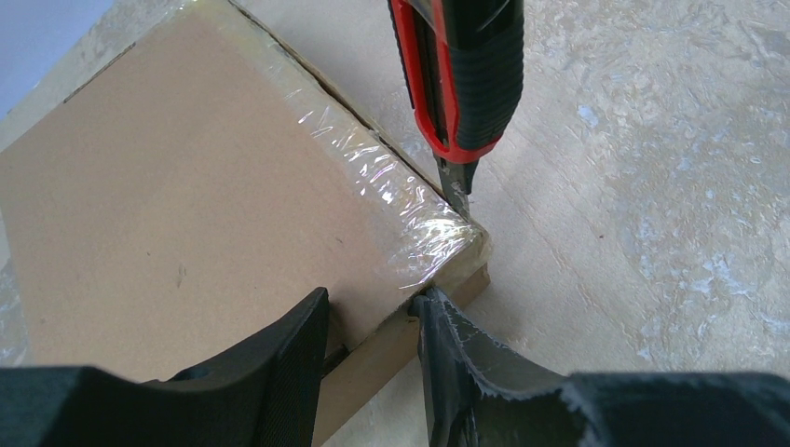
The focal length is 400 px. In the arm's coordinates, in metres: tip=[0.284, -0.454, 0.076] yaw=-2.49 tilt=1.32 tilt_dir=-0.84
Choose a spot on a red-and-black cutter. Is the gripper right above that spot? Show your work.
Red-and-black cutter: pixel (459, 36)
Where the gripper would land: (379, 292)
Gap right in the picture ≈ 0.046 m
Gap up in the picture ≈ 0.015 m
Picture right, in the arm's axes = (cos(yaw), sin(yaw)) = (cos(-2.49), sin(-2.49)) = (-0.795, -0.606)
Picture up, in the arm's axes = (-sin(yaw), cos(yaw)) = (0.606, -0.795)
Move = gap right · picture right + gap up · picture up = 0.046 · (-0.795, -0.606) + 0.015 · (0.606, -0.795) = (-0.027, -0.040) m
Goal = tip + move = (0.284, -0.454) + (-0.027, -0.040) = (0.257, -0.494) m
Distance to move = √((-0.027)² + (-0.040)²) = 0.048 m
Lined up (within 0.02 m)? 0.048 ≥ 0.02, so no
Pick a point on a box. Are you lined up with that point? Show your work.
Box: pixel (207, 196)
Where the gripper would land: (379, 292)
Gap right in the picture ≈ -0.082 m
Gap up in the picture ≈ 0.050 m
Picture right, in the arm's axes = (cos(yaw), sin(yaw)) = (cos(-2.49), sin(-2.49)) = (-0.795, -0.606)
Picture up, in the arm's axes = (-sin(yaw), cos(yaw)) = (0.606, -0.795)
Move = gap right · picture right + gap up · picture up = -0.082 · (-0.795, -0.606) + 0.050 · (0.606, -0.795) = (0.095, 0.010) m
Goal = tip + move = (0.284, -0.454) + (0.095, 0.010) = (0.379, -0.444) m
Distance to move = √(0.095² + 0.010²) = 0.096 m
Lined up (within 0.02 m)? 0.096 ≥ 0.02, so no
